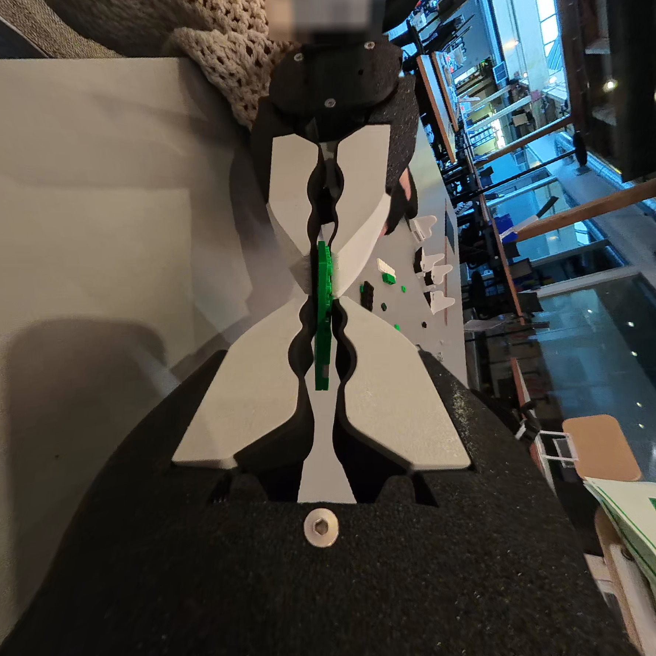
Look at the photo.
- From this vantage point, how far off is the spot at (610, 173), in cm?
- Around 482.8 cm
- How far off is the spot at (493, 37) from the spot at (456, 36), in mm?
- Around 2702 mm
